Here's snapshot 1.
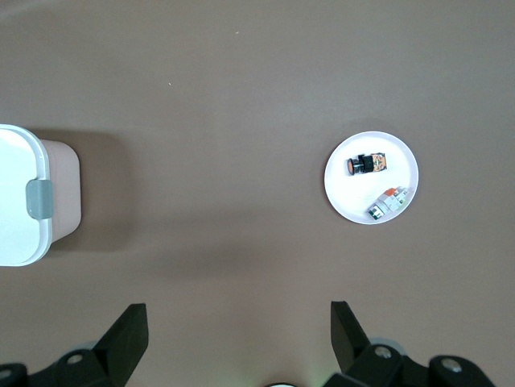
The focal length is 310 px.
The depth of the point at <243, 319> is 68.4 centimeters.
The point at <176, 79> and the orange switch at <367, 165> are 41.7 centimeters apart.
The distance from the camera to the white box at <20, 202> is 50.5 centimeters.
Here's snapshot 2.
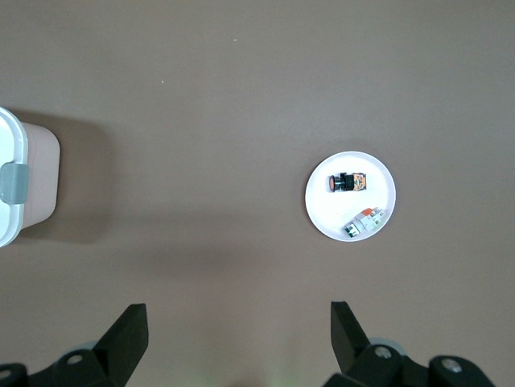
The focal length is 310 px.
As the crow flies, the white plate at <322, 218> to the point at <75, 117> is 54.8 centimeters.
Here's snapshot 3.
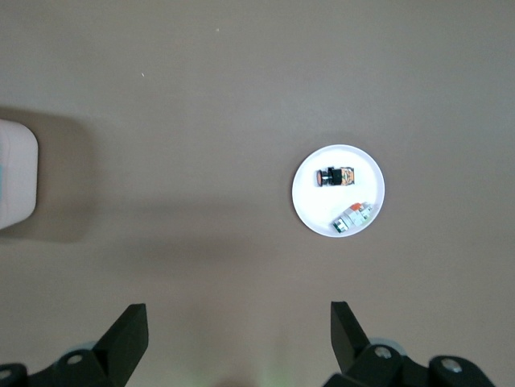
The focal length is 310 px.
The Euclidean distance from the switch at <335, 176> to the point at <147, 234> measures 40.0 centimeters.
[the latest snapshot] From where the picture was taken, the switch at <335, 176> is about 60.6 centimeters away.
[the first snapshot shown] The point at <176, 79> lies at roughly 62.3 centimeters from the camera.
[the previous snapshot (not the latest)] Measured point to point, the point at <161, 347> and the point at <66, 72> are 61.2 centimeters apart.
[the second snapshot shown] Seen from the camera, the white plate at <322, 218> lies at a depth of 65.1 centimeters.
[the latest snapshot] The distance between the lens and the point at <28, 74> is 59.5 centimeters.
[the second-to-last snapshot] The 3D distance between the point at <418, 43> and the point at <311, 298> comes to 57.1 centimeters.
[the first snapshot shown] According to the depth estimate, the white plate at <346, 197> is 63.6 centimeters from the camera.
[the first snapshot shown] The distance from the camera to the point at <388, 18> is 59.3 centimeters.
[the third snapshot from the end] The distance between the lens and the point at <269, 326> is 68.4 centimeters.
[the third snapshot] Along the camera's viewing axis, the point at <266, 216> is 64.2 centimeters out.
